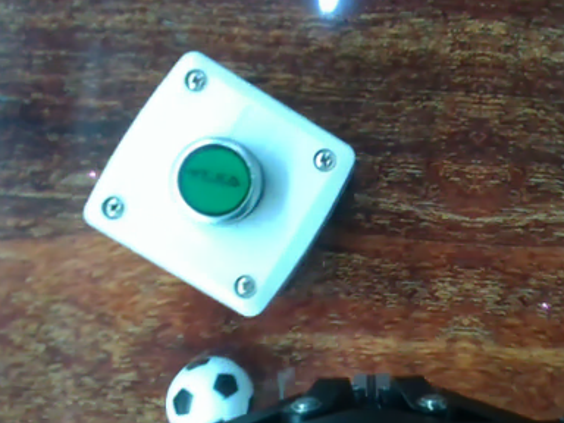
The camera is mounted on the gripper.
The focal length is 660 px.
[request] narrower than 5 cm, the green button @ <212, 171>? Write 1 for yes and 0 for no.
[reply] 1
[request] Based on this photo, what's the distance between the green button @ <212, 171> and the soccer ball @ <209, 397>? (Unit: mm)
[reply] The distance is about 101 mm.
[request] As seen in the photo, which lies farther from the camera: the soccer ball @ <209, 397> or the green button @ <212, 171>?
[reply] The soccer ball, I'd say.
